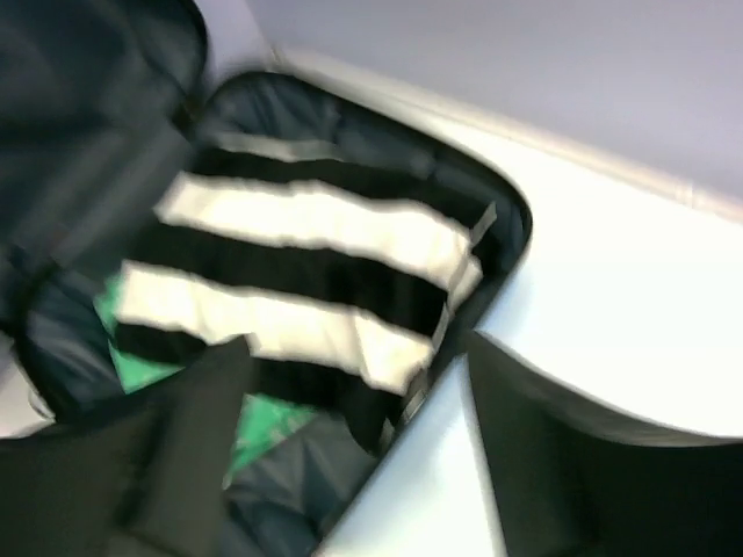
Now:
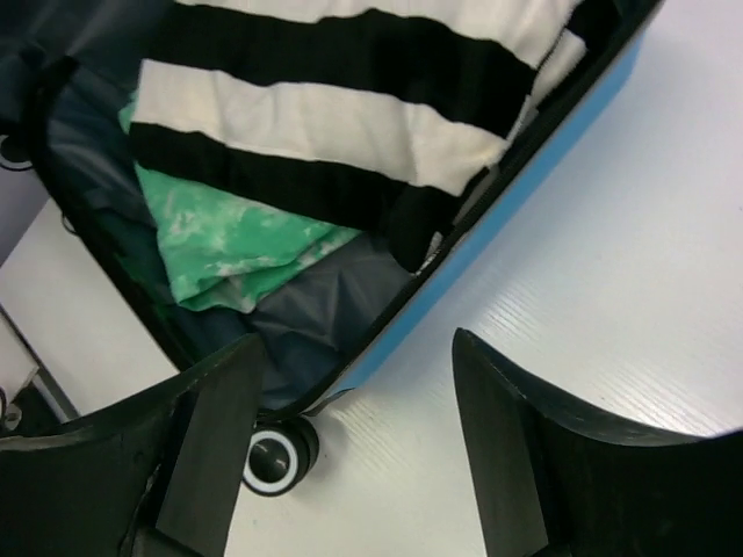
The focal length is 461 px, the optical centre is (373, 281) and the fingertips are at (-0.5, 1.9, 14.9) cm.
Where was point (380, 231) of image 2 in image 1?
[337, 407]
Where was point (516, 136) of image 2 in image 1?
[440, 341]
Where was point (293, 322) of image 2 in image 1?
[265, 490]
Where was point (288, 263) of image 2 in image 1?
[261, 441]
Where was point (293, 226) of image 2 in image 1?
[264, 409]
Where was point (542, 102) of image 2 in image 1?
[458, 308]
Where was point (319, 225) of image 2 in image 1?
[286, 406]
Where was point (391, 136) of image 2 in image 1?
[346, 341]
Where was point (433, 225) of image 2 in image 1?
[384, 415]
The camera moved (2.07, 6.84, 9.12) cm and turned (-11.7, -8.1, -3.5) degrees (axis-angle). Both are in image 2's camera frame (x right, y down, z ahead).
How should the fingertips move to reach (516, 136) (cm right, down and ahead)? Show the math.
In image 1: (440, 341)
Lens distortion: small
With the camera's turn undone = (440, 341) rotated by (11.7, 8.1, 3.5) degrees = (507, 253)
Disparity in y = 253 - 136 = 117 px
Pixels from centre = 253 - 281 = -28 px
Depth = (focal length * move down - pixels from centre * move ahead) / disparity = (461 * 6.84 - (-28) * 9.12) / 117 = (3153.24 - (-255.36)) / 117 = 3408.6 / 117 = 29.1 cm
Right of the camera ~ 9.1 cm
Down from the camera ~ -9.3 cm
From the fingertips = (right, down, depth) - fingertips = (9.1, -9.3, 29.1) - (-0.5, 1.9, 14.9) = (9.6, -11.2, 14.2) cm
Would the fingertips close on that exact spot? no
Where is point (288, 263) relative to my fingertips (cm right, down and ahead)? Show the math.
In image 1: (261, 441)
Lens distortion: small
With the camera's turn undone = (261, 441) rotated by (11.7, 8.1, 3.5) degrees = (326, 334)
Disparity in y = 334 - 263 = 71 px
Pixels from centre = 334 - 281 = 53 px
Depth = (focal length * move down - pixels from centre * move ahead) / disparity = (461 * 6.84 - 53 * 9.12) / 71 = (3153.24 - 483.36) / 71 = 2669.88 / 71 = 37.6 cm
Right of the camera = (x - centre x) * depth / focal length = (288 - 373) * 37.6 / 461 = -6.9 cm
Down from the camera = (y - centre y) * depth / focal length = (263 - 281) * 37.6 / 461 = -1.5 cm
From the fingertips = (right, down, depth) - fingertips = (-6.9, -1.5, 37.6) - (-0.5, 1.9, 14.9) = (-6.4, -3.4, 22.7) cm
Would the fingertips close on that exact spot? no
